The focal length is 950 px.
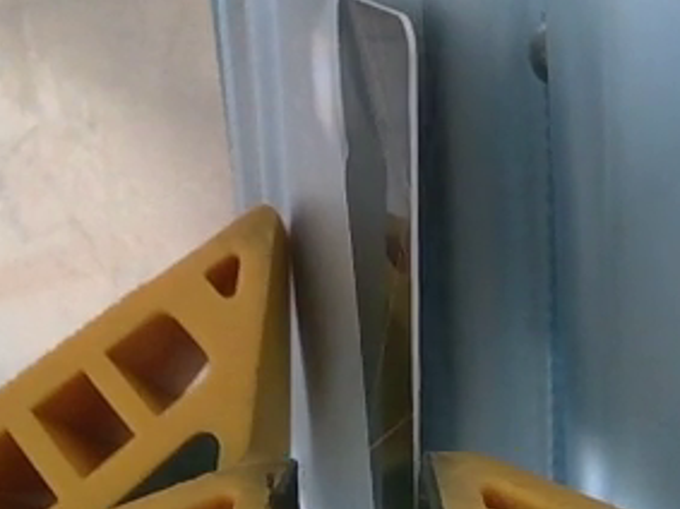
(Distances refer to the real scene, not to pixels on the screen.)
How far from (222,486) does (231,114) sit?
3.68 inches

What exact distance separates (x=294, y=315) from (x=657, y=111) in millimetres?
70

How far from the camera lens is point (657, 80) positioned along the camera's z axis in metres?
0.083

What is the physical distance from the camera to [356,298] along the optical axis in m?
0.110

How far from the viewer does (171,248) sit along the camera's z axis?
217mm

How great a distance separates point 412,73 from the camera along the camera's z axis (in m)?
0.097

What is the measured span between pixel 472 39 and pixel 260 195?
0.063 metres

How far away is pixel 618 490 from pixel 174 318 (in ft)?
0.185

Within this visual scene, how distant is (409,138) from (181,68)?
98 millimetres

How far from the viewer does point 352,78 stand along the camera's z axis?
0.339 ft

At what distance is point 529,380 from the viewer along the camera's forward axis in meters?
0.110

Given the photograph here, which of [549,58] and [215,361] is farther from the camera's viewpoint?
[215,361]

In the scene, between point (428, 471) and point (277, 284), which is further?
point (277, 284)

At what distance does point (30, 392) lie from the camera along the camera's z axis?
0.373ft

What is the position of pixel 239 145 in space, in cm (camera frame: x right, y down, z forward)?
(-1.7, -1.9, 16.3)

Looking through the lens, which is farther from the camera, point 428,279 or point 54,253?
point 54,253

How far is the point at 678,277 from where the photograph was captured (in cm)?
8.8

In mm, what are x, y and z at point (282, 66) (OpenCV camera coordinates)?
(-8, -26, 128)

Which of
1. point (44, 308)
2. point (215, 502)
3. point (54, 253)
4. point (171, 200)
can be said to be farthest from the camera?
point (44, 308)

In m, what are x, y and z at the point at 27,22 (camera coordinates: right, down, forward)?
(-0.089, -0.066, 0.267)

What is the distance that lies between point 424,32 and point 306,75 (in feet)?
0.066

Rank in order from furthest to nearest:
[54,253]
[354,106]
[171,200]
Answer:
[54,253] → [171,200] → [354,106]

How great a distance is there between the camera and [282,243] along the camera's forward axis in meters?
0.133
